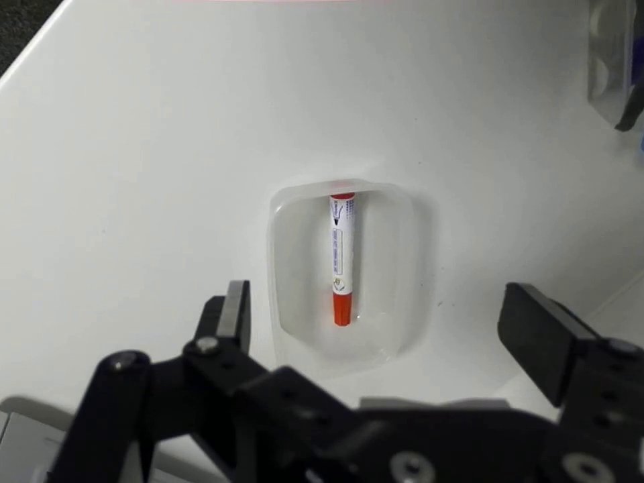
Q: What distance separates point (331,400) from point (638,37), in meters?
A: 0.428 m
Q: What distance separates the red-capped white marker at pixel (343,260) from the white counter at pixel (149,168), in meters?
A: 0.163 m
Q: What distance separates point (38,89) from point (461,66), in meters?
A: 0.293 m
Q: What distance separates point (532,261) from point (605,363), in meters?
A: 0.395 m
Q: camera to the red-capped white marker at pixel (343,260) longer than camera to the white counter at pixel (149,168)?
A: yes
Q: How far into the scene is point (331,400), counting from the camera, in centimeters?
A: Around 9.3 cm.
